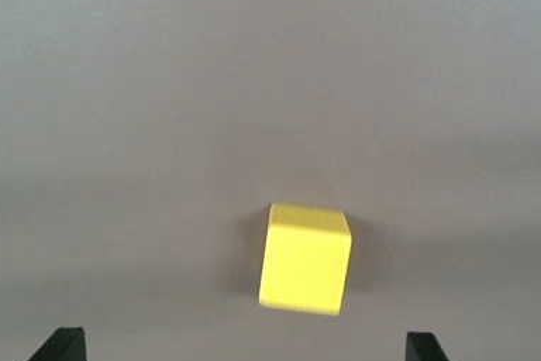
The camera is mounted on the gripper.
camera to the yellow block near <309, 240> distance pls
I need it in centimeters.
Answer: 31.9
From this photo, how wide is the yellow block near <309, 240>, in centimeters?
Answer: 4.8
